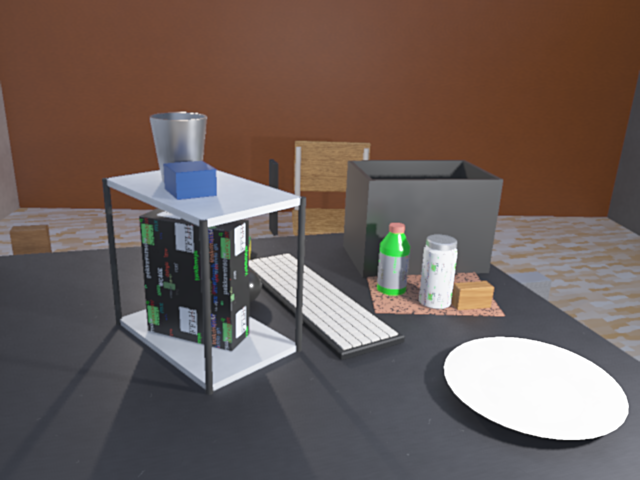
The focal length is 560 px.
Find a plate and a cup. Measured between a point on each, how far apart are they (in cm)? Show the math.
Plate: at (536, 388), depth ≈ 86.3 cm
Cup: at (178, 137), depth ≈ 86.6 cm
Gap in the image plane ≈ 67.1 cm
Depth gap = 86.6 - 86.3 = 0.3 cm
Distance = sqrt(gap in the image plane^2 + depth gap^2) = sqrt(67.1^2 + 0.3^2) = 67.1 cm
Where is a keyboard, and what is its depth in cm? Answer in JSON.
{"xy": [325, 308], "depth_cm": 106.1}
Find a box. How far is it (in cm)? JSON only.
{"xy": [182, 278], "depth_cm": 90.6}
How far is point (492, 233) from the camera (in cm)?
126.4
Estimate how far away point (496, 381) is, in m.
0.877
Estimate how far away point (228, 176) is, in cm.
96.5
